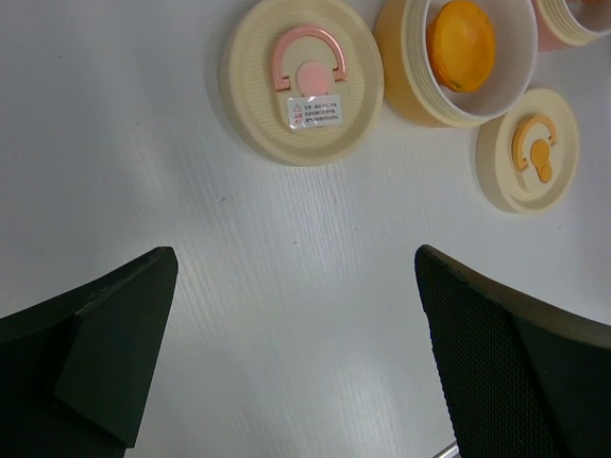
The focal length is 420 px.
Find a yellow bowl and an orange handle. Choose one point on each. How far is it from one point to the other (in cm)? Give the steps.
Yellow bowl: pixel (402, 67), depth ≈ 28.0 cm
Orange handle: pixel (522, 138), depth ≈ 36.1 cm
Difference in the image plane ≈ 13.3 cm
Depth difference = 36.1 - 28.0 = 8.1 cm
Distance = √(difference in the image plane² + depth difference²) = √(13.3² + 8.1²) = 15.6 cm
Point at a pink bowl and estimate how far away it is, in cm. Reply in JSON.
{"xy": [546, 15], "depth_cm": 32.2}
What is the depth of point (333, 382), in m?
0.331
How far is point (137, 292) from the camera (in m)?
0.116
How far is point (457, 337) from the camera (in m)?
0.111
